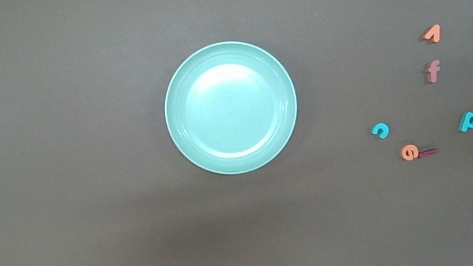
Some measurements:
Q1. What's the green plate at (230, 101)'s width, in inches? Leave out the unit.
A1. 7.7

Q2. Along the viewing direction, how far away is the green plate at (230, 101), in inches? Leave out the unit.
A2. 21.4

